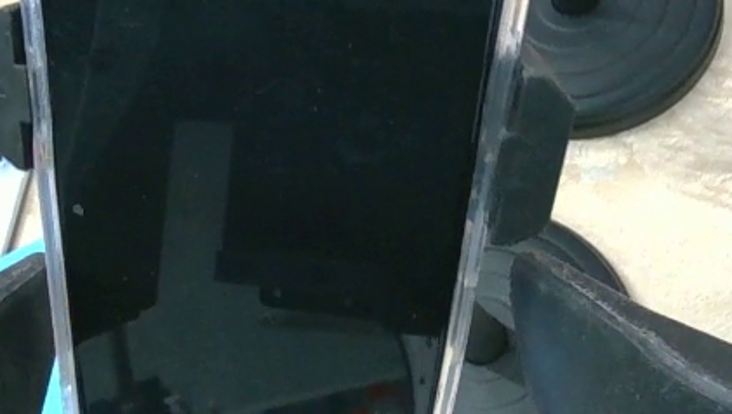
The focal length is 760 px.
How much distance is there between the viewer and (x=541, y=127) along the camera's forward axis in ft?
0.398

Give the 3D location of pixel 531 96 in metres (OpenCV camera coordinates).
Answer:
(0.025, -0.017, 0.119)

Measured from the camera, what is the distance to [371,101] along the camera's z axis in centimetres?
11.3

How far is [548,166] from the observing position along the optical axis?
0.123 meters

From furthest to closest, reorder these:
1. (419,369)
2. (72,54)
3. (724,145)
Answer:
(724,145)
(419,369)
(72,54)

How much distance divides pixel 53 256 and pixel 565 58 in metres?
0.252

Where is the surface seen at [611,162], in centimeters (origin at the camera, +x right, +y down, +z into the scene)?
(10.0, -1.8, 32.1)

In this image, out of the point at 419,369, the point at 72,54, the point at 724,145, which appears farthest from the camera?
the point at 724,145

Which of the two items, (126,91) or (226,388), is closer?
(126,91)

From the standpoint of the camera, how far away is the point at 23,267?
0.418 ft

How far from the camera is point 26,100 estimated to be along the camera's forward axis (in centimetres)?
11.6

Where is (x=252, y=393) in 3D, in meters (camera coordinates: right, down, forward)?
(-0.021, 0.034, 0.138)

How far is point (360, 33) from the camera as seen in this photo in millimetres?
109

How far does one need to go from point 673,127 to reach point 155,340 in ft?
0.824

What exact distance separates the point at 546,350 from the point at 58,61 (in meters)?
0.094

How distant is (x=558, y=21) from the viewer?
329 mm

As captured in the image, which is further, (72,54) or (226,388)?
(226,388)

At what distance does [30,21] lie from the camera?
108 millimetres

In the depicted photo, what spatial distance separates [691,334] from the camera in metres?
0.105

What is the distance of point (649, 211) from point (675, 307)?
39 mm

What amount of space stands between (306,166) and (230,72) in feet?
0.061

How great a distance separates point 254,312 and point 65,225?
3.5cm

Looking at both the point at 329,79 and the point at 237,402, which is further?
the point at 237,402
